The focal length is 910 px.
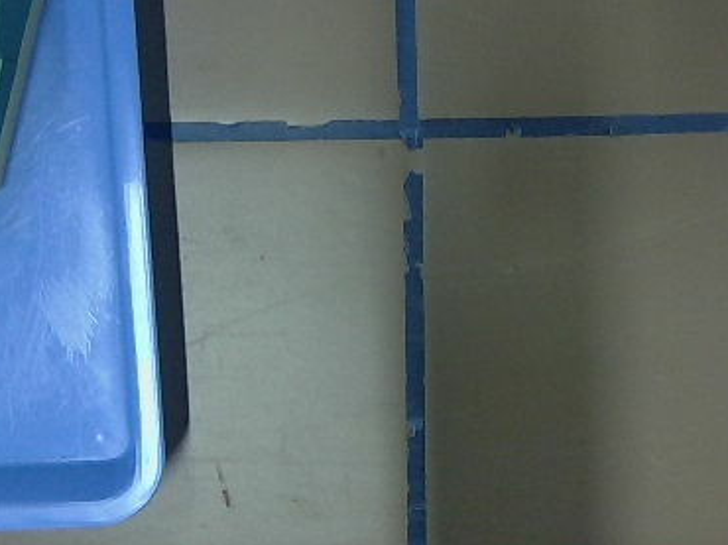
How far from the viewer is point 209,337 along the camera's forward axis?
481 millimetres

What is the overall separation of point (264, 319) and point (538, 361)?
14.6 cm

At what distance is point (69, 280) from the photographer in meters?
0.47

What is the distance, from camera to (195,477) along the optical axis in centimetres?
49.4

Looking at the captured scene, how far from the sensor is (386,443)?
49.1cm

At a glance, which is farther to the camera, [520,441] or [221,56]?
[520,441]

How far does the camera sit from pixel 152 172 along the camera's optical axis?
467 mm

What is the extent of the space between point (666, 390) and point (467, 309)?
11.6 cm

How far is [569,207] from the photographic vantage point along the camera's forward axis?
18.44 inches

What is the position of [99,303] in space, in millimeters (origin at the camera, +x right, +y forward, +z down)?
(-136, 477, 16)

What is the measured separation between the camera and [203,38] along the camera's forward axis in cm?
45.6

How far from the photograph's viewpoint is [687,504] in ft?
1.62

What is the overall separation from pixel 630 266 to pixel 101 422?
290mm

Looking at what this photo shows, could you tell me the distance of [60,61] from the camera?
1.498 feet

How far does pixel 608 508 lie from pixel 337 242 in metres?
0.21

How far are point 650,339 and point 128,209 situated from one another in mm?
275

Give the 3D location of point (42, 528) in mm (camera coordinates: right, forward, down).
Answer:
(-162, 472, 129)

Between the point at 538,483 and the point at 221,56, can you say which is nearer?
the point at 221,56

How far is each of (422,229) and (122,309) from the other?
0.16 metres

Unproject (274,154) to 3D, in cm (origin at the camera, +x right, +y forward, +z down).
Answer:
(-4.5, 46.5, -6.0)
